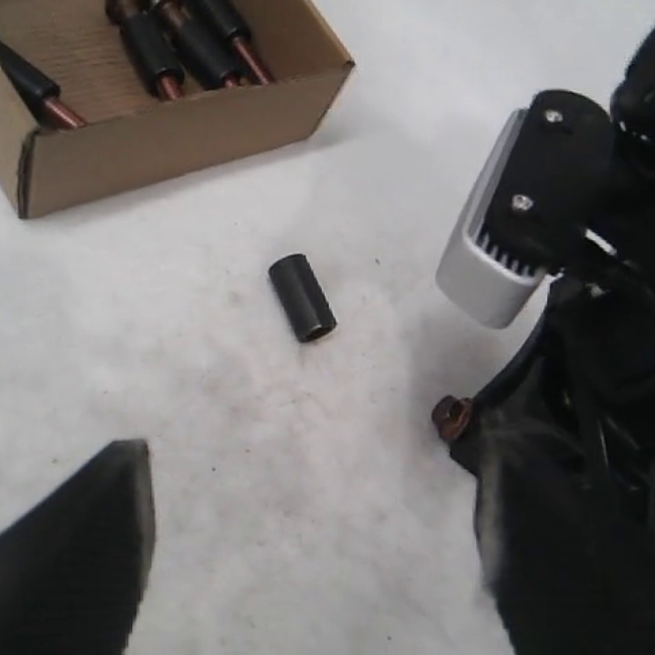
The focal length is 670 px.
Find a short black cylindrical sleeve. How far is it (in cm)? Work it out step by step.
Pixel: (303, 300)
Edge pixels: (284, 258), (319, 337)
Apparent size = sqrt((319 - 284)^2 + (337 - 258)^2) = 86 px
Real size ≈ 3.7 cm
Distance = focal length * real size / apparent size = 670 * 3.7 / 86 = 28.8 cm
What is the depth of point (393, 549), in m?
0.25
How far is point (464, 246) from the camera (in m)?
0.17
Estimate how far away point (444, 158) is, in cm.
38.5
